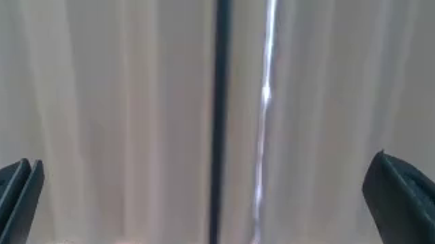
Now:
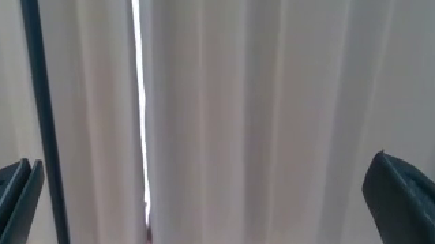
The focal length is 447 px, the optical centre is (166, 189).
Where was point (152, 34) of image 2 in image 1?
[283, 28]
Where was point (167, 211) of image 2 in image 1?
[274, 207]
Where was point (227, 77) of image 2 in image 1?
[353, 70]
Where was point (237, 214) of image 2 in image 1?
[346, 209]
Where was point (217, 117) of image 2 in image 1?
[337, 112]
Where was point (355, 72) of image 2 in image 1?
out of view
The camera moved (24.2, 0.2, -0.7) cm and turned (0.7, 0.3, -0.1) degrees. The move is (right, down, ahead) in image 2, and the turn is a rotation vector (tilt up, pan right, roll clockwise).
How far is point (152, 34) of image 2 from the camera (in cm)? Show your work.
Same point in image 1: (283, 28)
Lens distortion: small
With the camera's turn undone = (283, 28) rotated by (-0.7, -0.3, 0.1) degrees = (280, 35)
Parallax in x = 280 − 152 = 128 px
Pixels from centre = 280 − 166 = 114 px
Depth = (focal length × move right − pixels from centre × move ahead) ÷ parallax = (447 × 24.2 − 114 × (-0.7)) ÷ 128 = (10817.4 − (-79.8)) ÷ 128 = 10897.2 ÷ 128 = 85.1 cm
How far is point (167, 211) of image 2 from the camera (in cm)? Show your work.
Same point in image 1: (274, 207)
Lens distortion: small
With the camera's turn undone = (274, 207) rotated by (-0.7, -0.3, 0.1) degrees = (272, 213)
Parallax in x = 272 − 167 = 105 px
Pixels from centre = 272 − 166 = 106 px
Depth = (focal length × move right − pixels from centre × move ahead) ÷ parallax = (447 × 24.2 − 106 × (-0.7)) ÷ 105 = (10817.4 − (-74.2)) ÷ 105 = 10891.6 ÷ 105 = 103.7 cm
